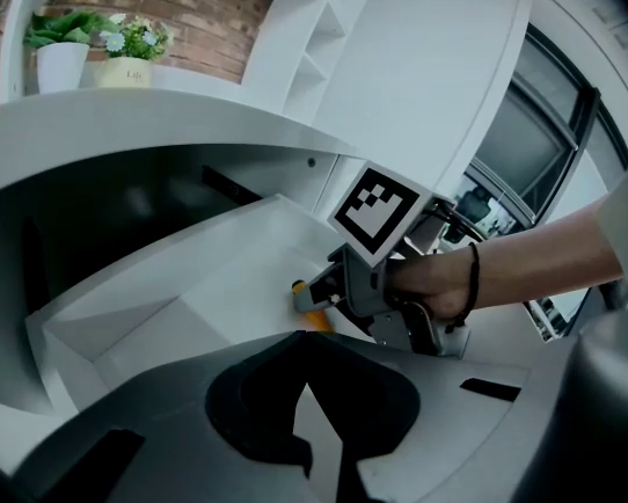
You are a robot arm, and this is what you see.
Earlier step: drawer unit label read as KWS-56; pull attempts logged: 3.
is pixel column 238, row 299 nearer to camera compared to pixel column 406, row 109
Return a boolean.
True
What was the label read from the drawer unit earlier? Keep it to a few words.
KWS-56
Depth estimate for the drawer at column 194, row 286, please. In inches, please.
Roughly 7.4 inches
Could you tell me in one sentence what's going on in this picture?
A person's hand holds a gripper device with a black-and-white square marker, reaching into an open white drawer near an orange object, with potted plants on a shelf above.
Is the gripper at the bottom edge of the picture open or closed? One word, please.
Open
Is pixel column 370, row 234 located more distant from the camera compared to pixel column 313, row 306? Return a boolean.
False
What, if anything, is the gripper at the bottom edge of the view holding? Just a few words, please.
Nothing visible
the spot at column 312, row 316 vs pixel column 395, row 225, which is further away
The spot at column 312, row 316
